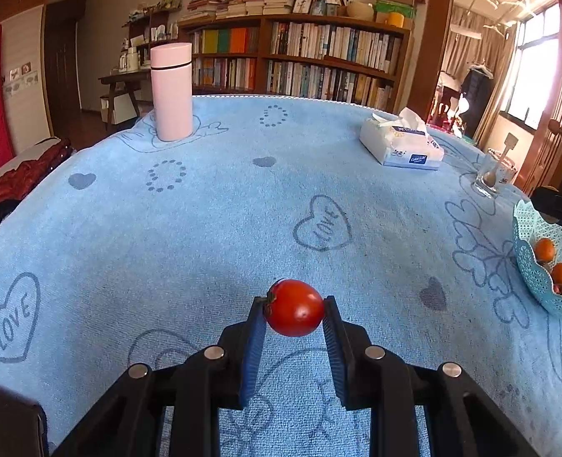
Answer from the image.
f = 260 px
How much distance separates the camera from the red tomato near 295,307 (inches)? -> The red tomato near 295,307 sits 4.1 inches from the camera.
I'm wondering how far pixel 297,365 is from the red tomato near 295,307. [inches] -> The real-world distance between the red tomato near 295,307 and pixel 297,365 is approximately 2.7 inches.
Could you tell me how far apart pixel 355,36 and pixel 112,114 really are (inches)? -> A string stretched from pixel 355,36 to pixel 112,114 would measure 103.9 inches.
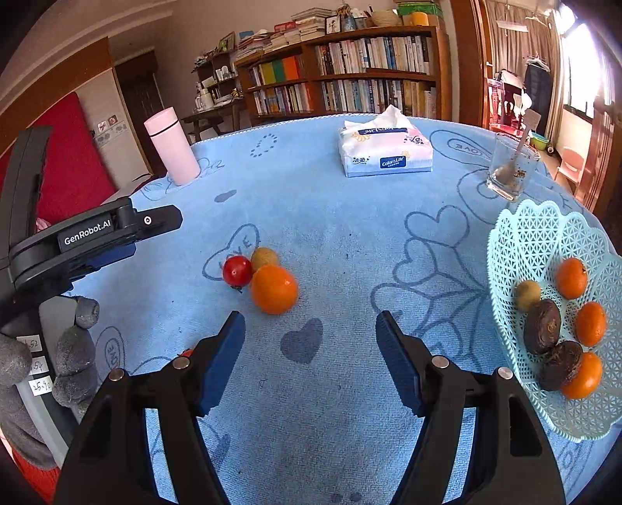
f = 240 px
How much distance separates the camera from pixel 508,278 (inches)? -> Pixel 508,278 sits 5.8 inches from the camera.
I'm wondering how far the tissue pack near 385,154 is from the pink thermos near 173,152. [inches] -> The real-world distance between the pink thermos near 173,152 and the tissue pack near 385,154 is approximately 14.8 inches.
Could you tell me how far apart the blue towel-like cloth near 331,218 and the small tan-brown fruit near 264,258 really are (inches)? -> A string stretched from the blue towel-like cloth near 331,218 to the small tan-brown fruit near 264,258 would measure 3.6 inches.
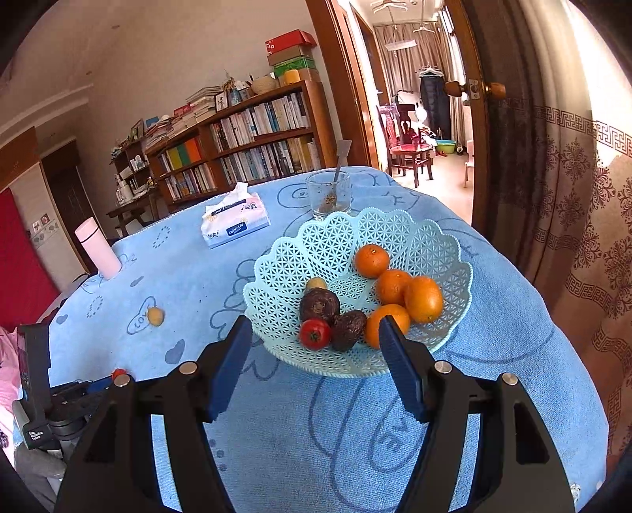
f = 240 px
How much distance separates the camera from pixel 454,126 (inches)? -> Pixel 454,126 sits 130.9 inches from the camera.
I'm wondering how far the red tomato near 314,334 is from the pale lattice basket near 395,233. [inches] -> The real-world distance between the pale lattice basket near 395,233 and the red tomato near 314,334 is approximately 6.3 inches.
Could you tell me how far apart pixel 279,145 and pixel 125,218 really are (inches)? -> A string stretched from pixel 279,145 to pixel 125,218 would measure 101.0 inches.
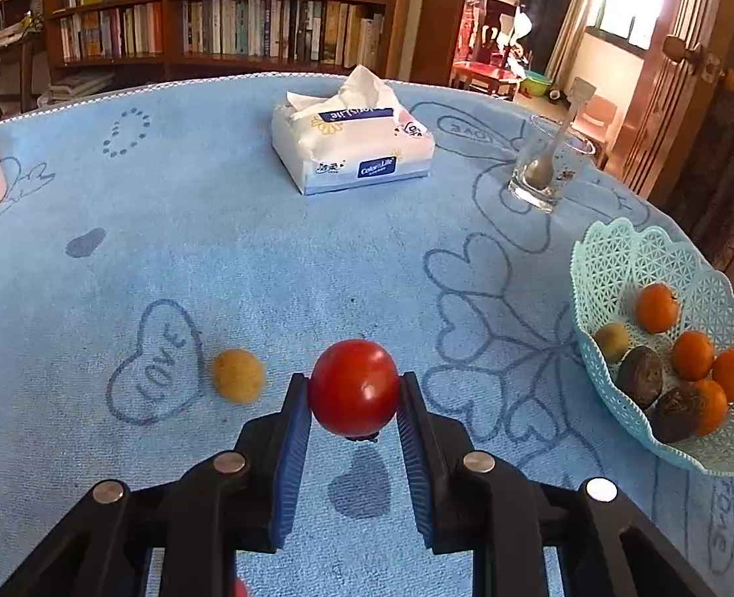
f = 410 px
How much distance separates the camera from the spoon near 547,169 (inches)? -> The spoon near 547,169 sits 13.5 inches from the camera.
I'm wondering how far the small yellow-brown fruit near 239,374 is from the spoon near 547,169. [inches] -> The real-world distance between the spoon near 547,169 and the small yellow-brown fruit near 239,374 is approximately 12.5 inches.
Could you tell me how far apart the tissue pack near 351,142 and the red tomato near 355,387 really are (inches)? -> A string stretched from the tissue pack near 351,142 to the red tomato near 355,387 would measure 9.9 inches.
